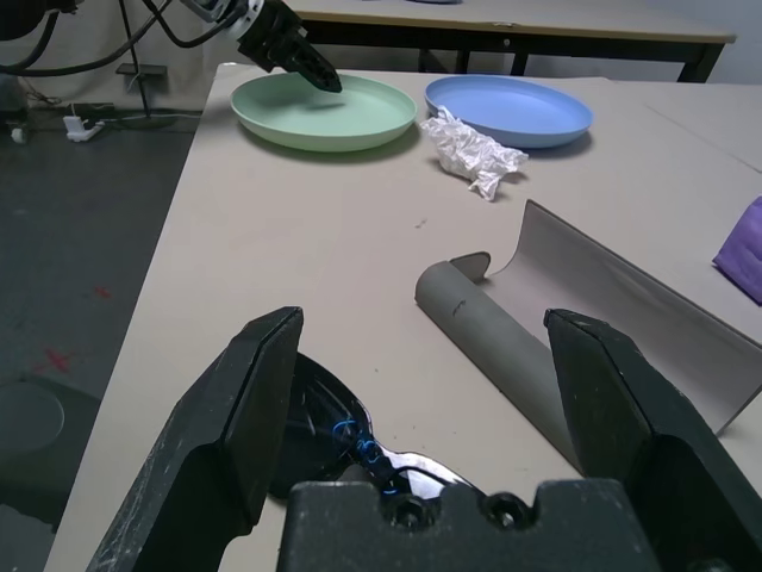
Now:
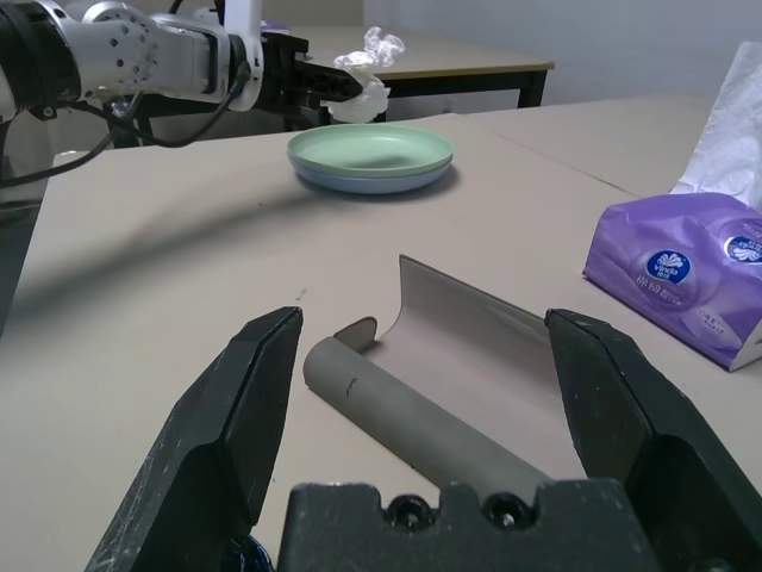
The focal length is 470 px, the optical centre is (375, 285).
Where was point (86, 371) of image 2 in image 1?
[231, 250]
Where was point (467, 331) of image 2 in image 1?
[578, 286]
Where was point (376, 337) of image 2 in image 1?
[486, 275]
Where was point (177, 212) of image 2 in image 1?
[317, 133]
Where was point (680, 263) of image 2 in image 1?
out of view
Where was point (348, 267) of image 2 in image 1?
[468, 209]
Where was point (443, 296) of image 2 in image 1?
[562, 247]
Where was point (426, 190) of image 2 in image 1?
[559, 150]
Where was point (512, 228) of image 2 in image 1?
[644, 202]
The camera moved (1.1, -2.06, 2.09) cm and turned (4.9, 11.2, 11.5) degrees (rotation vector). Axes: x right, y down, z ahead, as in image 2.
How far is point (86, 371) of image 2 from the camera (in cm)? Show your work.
Same point in image 1: (231, 250)
Lens distortion: small
Without the rotation = (231, 250) rotated by (-4.9, -11.2, -11.5) degrees = (123, 331)
Parallax in y = 331 - 371 = -40 px
Pixels from centre = 331 - 285 = 46 px
Depth = (focal length × move down - pixels from centre × move ahead) / parallax = (470 × (-2.06) - 46 × 2.09) / (-40) = (-968.2 - 96.14) / (-40) = -1064.34 / (-40) = 26.6 cm
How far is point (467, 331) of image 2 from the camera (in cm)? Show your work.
Same point in image 1: (578, 286)
Lens distortion: small
Without the rotation = (578, 286) rotated by (-4.9, -11.2, -11.5) degrees = (477, 296)
Parallax in y = 296 - 331 = -35 px
Pixels from centre = 296 - 285 = 11 px
Depth = (focal length × move down - pixels from centre × move ahead) / parallax = (470 × (-2.06) - 11 × 2.09) / (-35) = (-968.2 - 22.99) / (-35) = -991.19 / (-35) = 28.3 cm
